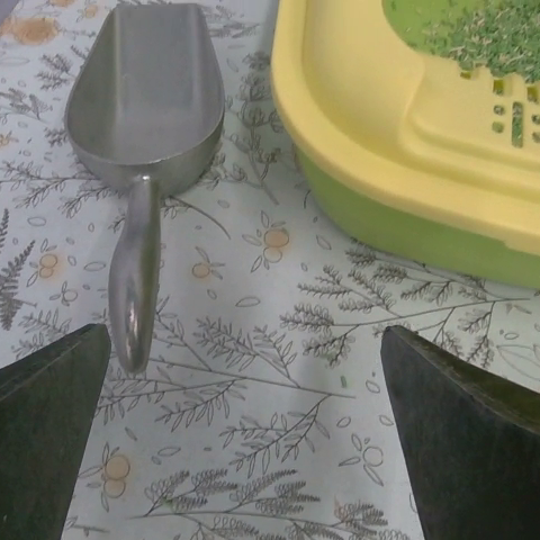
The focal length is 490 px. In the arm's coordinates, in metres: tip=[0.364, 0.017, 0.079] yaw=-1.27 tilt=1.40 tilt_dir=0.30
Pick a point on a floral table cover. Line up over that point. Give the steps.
Floral table cover: at (245, 444)
Spot straight below the gripper: (248, 400)
Offset right in the picture ≈ -0.002 m
Offset up in the picture ≈ -0.019 m
Picture right, in the arm's axes = (cos(yaw), sin(yaw)) = (cos(-1.27), sin(-1.27)) = (0.296, -0.955)
Picture up, in the arm's axes = (-sin(yaw), cos(yaw)) = (0.955, 0.296)
Move = offset right * picture right + offset up * picture up = -0.002 * (0.296, -0.955) + (-0.019) * (0.955, 0.296) = (-0.019, -0.004) m
New position = tip + move = (0.364, 0.017) + (-0.019, -0.004) = (0.345, 0.013) m
Length of the move = sqrt((-0.019)^2 + (-0.004)^2) = 0.019 m
Lined up already (within 0.02 m)? 0.019 < 0.02, so yes
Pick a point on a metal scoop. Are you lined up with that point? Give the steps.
Metal scoop: at (146, 100)
Spot straight below the gripper: (248, 400)
Offset right in the picture ≈ -0.058 m
Offset up in the picture ≈ 0.163 m
Picture right, in the arm's axes = (cos(yaw), sin(yaw)) = (cos(-1.27), sin(-1.27)) = (0.296, -0.955)
Picture up, in the arm's axes = (-sin(yaw), cos(yaw)) = (0.955, 0.296)
Move = offset right * picture right + offset up * picture up = -0.058 * (0.296, -0.955) + 0.163 * (0.955, 0.296) = (0.138, 0.104) m
New position = tip + move = (0.364, 0.017) + (0.138, 0.104) = (0.502, 0.121) m
Length of the move = sqrt(0.138^2 + 0.104^2) = 0.173 m
Lined up (within 0.02 m)? 0.173 >= 0.02, so no
